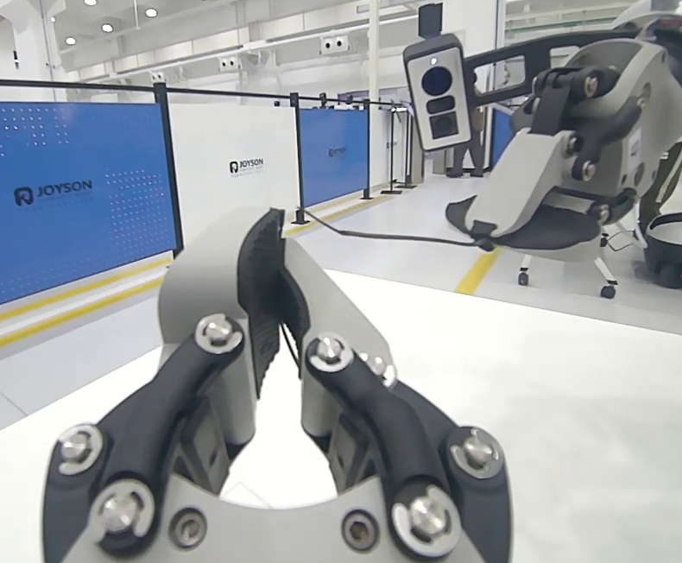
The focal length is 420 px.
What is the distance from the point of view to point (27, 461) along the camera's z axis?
33.2 centimetres

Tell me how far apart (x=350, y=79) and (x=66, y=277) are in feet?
14.811

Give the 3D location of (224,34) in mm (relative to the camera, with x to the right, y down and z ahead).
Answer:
(-1509, -3271, 4992)

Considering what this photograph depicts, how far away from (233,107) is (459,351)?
2.709 meters

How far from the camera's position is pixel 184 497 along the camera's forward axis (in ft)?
0.210

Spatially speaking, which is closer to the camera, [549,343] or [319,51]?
[549,343]

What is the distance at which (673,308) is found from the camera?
1.937 metres

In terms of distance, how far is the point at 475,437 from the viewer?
0.081m

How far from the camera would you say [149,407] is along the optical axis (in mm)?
75

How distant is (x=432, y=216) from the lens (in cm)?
360.2

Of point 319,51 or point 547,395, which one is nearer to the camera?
point 547,395

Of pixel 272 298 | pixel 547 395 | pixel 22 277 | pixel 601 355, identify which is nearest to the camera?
pixel 272 298

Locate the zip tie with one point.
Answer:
[392, 233]

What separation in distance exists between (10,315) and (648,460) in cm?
233.9

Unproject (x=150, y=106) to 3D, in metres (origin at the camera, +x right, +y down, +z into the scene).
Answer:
(-1.081, -1.005, 2.148)

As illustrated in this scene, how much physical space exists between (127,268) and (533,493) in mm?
2577

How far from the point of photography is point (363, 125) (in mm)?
4187

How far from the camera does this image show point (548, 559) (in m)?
0.294
